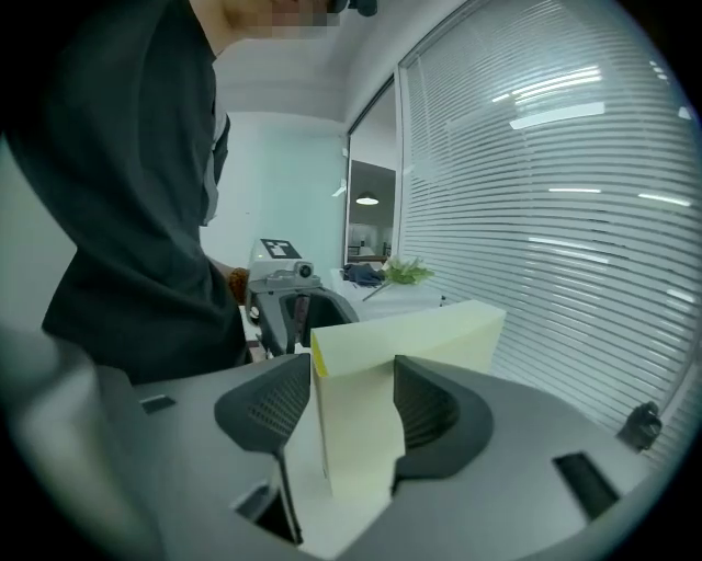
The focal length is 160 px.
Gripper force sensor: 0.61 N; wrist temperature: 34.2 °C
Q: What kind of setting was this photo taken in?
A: A bright indoor room
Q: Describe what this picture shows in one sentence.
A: A wide-angle view from a gripper shows a pale yellow, paper-like object between its dark jaws, with a person in dark clothing on the left, another gripper-like device behind, and a window with white blinds on the right.
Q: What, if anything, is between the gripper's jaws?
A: A pale yellow, folded paper-like object is between the jaws.
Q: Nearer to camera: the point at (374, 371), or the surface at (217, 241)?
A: The point at (374, 371).
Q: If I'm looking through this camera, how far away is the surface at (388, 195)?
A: 73.7 inches.
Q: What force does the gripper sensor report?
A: The gripper force sensor reports 0.61 N.
